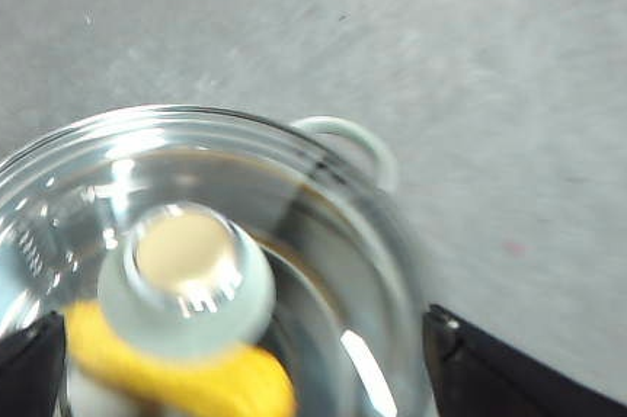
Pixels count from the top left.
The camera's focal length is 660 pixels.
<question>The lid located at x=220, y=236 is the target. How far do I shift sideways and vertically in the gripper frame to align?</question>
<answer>Left by 10 millimeters and down by 34 millimeters.</answer>
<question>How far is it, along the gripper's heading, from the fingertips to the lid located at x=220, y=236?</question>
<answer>Approx. 124 millimeters.</answer>
